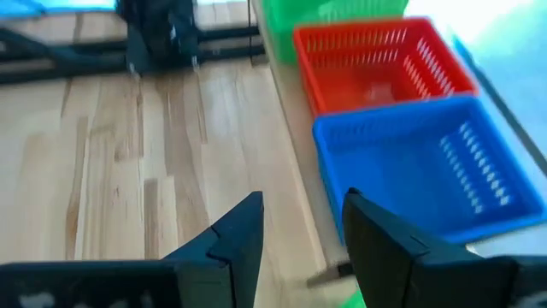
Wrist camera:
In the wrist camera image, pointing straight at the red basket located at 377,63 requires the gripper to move up.
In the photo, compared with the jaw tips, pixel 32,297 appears lower.
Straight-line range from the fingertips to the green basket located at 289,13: 30.0 centimeters.
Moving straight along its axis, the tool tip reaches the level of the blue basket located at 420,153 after 17.4 centimeters.
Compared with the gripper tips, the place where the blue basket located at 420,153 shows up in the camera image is higher.
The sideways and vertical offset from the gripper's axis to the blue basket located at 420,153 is 13.5 centimeters to the right and 4.5 centimeters down.
